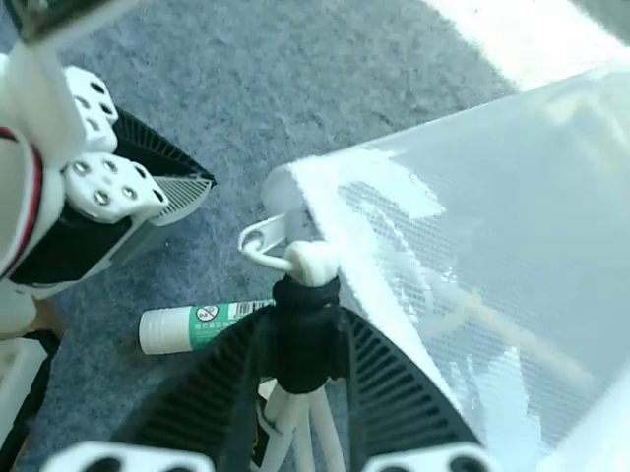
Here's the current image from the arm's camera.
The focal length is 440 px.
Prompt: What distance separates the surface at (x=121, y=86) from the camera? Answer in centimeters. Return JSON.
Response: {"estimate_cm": 24.7}

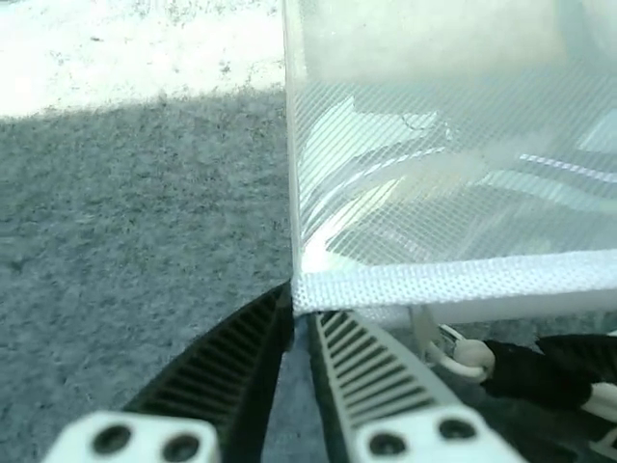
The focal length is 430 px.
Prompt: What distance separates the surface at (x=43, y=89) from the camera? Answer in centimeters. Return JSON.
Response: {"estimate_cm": 22.7}

